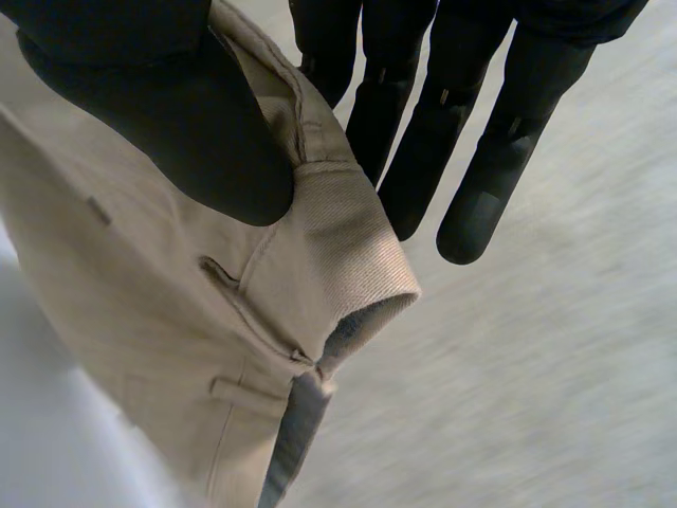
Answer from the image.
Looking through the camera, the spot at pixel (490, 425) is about 48.7 cm away.
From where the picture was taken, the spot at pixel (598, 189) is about 54.1 cm away.
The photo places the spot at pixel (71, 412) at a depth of 43.7 cm.
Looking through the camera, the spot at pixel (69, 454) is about 39.8 cm away.
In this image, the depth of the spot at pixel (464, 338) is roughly 50.8 cm.
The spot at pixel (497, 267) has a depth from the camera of 52.5 cm.
